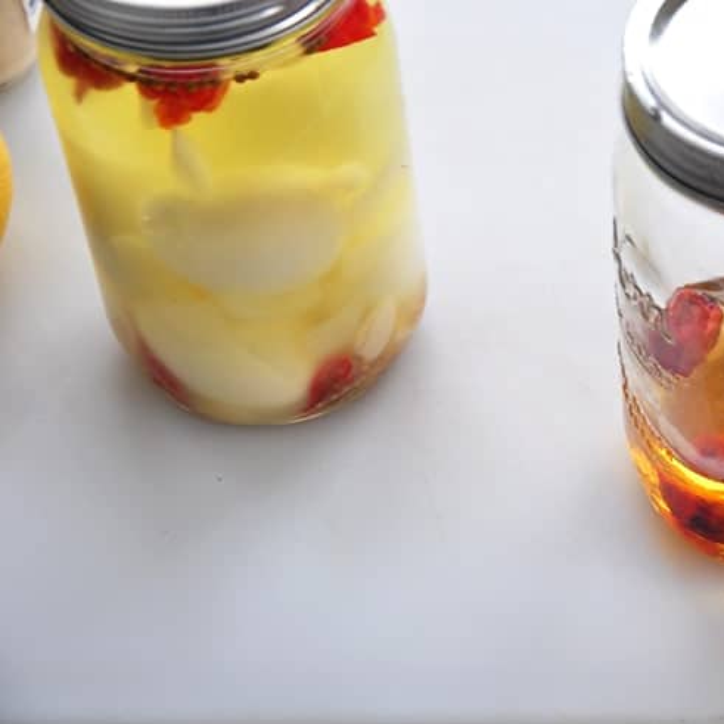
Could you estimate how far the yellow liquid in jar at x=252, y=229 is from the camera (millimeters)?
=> around 660 millimeters
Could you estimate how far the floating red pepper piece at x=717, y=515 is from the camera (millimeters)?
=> around 667 millimeters
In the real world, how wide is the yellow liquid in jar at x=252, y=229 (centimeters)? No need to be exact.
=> around 9 centimeters
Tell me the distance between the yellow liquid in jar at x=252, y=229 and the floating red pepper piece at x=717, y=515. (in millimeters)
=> around 137 millimeters
